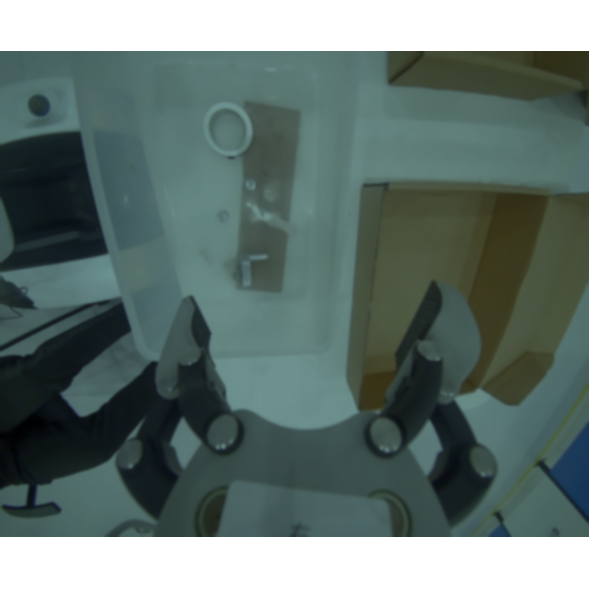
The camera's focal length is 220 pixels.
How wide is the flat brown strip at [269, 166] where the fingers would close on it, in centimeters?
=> approx. 5.9 cm
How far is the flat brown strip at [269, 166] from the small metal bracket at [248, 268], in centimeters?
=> approx. 12.5 cm
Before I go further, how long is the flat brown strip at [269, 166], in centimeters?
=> approx. 21.5 cm
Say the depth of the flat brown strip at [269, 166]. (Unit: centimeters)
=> approx. 24.9 cm
